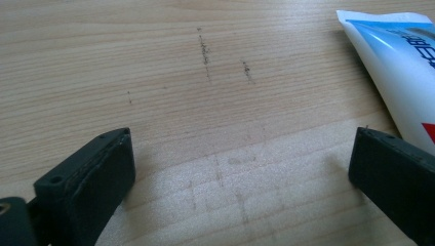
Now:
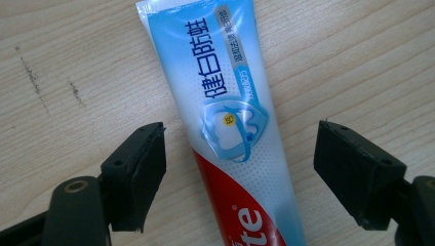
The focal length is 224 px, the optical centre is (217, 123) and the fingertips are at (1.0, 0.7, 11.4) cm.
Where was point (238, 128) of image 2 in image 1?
out of view
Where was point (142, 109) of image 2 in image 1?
[321, 98]
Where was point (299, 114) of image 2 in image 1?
out of view
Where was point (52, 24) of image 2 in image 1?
[239, 19]
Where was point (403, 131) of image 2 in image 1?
out of view
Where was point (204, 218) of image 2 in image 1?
out of view
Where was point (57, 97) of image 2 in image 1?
[225, 71]
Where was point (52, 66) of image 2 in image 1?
[229, 46]
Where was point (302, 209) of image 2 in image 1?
out of view
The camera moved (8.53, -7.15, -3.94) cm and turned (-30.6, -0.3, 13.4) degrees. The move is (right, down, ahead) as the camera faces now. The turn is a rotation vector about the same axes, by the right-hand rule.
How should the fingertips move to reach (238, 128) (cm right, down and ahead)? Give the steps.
Same point in image 1: out of view, so can't triangulate
Estimated depth ≈ 10.1 cm
Right of the camera = (x − centre x) × depth ÷ focal length = (238 − 217) × 10.1 ÷ 224 = 0.9 cm
Down from the camera = (y − centre y) × depth ÷ focal length = (128 − 123) × 10.1 ÷ 224 = 0.2 cm
Offset = (right, down, depth) − fingertips = (0.9, 0.2, 10.1) − (1.0, 0.7, 11.4) = (-0.1, -0.5, -1.3) cm
Is that point where the fingertips would close? yes
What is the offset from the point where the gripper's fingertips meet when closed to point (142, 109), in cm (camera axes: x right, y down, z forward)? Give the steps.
Same point in image 1: (321, 98)
Lens distortion: small
With the camera's turn undone = (321, 98) rotated by (30.6, 0.3, -13.4) degrees = (324, -79)
Shift in y = -79 − 109 = -188 px
Pixels from centre = -79 − 123 = -202 px
Depth = (focal length × move down − pixels from centre × move ahead) ÷ shift = (224 × (-7.15) − (-202) × (-3.94)) ÷ (-188) = (-1601.6 − 795.88) ÷ (-188) = -2397.48 ÷ (-188) = 12.8 cm
Right of the camera = (x − centre x) × depth ÷ focal length = (142 − 217) × 12.8 ÷ 224 = -4.3 cm
Down from the camera = (y − centre y) × depth ÷ focal length = (109 − 123) × 12.8 ÷ 224 = -0.8 cm
Offset = (right, down, depth) − fingertips = (-4.3, -0.8, 12.8) − (1.0, 0.7, 11.4) = (-5.3, -1.5, 1.4) cm
Is that point where the fingertips would close? no
